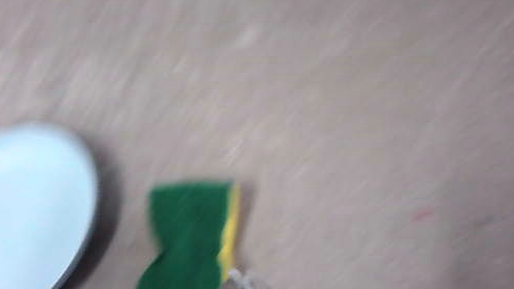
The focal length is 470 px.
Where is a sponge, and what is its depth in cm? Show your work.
Pixel: (192, 213)
Edge pixels: (159, 246), (232, 259)
Size in the image = √((232 − 159)² + (259 − 246)²) = 74 px
Real size ≈ 5.5 cm
Distance = focal length × real size ÷ size in the image = 470 × 5.5 ÷ 74 = 34.9 cm
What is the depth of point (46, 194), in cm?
42.6
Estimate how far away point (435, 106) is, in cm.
35.8
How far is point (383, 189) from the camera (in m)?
0.341
